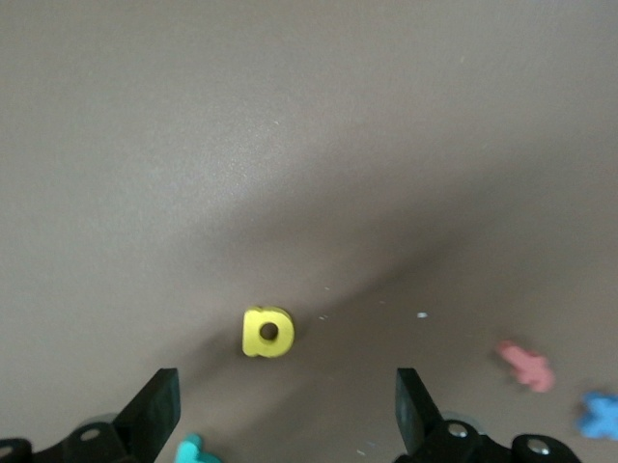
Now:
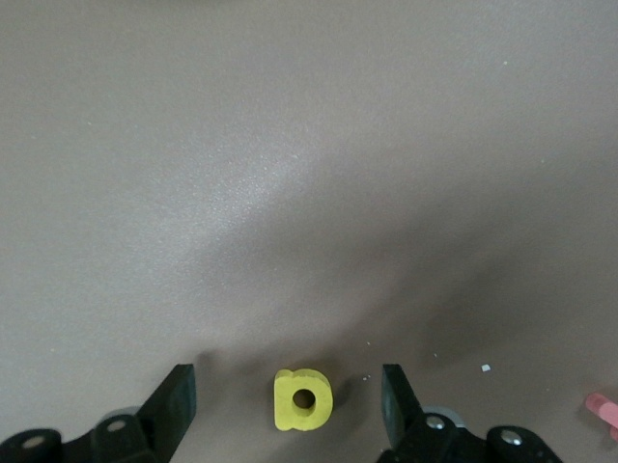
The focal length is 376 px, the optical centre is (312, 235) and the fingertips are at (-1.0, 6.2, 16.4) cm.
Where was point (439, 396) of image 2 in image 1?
[381, 337]
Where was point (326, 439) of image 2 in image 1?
[288, 366]
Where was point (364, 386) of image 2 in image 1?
[321, 324]
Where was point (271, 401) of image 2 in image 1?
[241, 332]
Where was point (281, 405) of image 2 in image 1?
[249, 335]
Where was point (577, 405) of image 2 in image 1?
[489, 349]
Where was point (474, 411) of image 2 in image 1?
[408, 348]
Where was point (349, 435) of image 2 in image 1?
[306, 363]
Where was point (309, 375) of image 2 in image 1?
[274, 311]
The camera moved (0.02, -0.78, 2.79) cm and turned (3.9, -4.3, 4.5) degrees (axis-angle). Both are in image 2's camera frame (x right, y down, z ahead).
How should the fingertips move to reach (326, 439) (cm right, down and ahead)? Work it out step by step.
In image 1: (288, 366)
Lens distortion: small
With the camera's turn undone = (288, 366) rotated by (-3.9, 4.3, -4.5) degrees = (328, 396)
Shift in y = 396 - 439 = -43 px
Pixels from centre = 396 - 235 = 161 px
Depth = (focal length · move down - pixels from centre · move ahead) / shift = (376 · (-0.78) - 161 · 2.79) / (-43) = (-293.28 - 449.19) / (-43) = -742.47 / (-43) = 17.3 cm
Right of the camera = (x - centre x) · depth / focal length = (326 - 312) · 17.3 / 376 = 0.6 cm
Down from the camera = (y - centre y) · depth / focal length = (439 - 235) · 17.3 / 376 = 9.4 cm
From the fingertips = (right, down, depth) - fingertips = (0.6, 9.4, 17.3) - (-1.0, 6.2, 16.4) = (1.6, 3.2, 0.9) cm
Between the fingers? no
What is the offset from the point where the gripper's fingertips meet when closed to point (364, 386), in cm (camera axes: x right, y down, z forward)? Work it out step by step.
In image 1: (321, 324)
Lens distortion: small
With the camera's turn undone = (321, 324) rotated by (-3.9, 4.3, -4.5) degrees = (358, 350)
Shift in y = 350 - 386 = -36 px
Pixels from centre = 350 - 235 = 115 px
Depth = (focal length · move down - pixels from centre · move ahead) / shift = (376 · (-0.78) - 115 · 2.79) / (-36) = (-293.28 - 320.85) / (-36) = -614.13 / (-36) = 17.1 cm
Right of the camera = (x - centre x) · depth / focal length = (364 - 312) · 17.1 / 376 = 2.4 cm
Down from the camera = (y - centre y) · depth / focal length = (386 - 235) · 17.1 / 376 = 6.9 cm
From the fingertips = (right, down, depth) - fingertips = (2.4, 6.9, 17.1) - (-1.0, 6.2, 16.4) = (3.4, 0.7, 0.7) cm
Between the fingers? maybe
